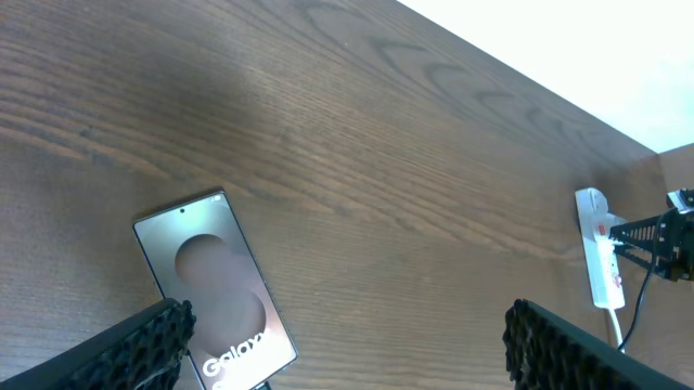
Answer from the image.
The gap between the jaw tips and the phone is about 0.229 m.
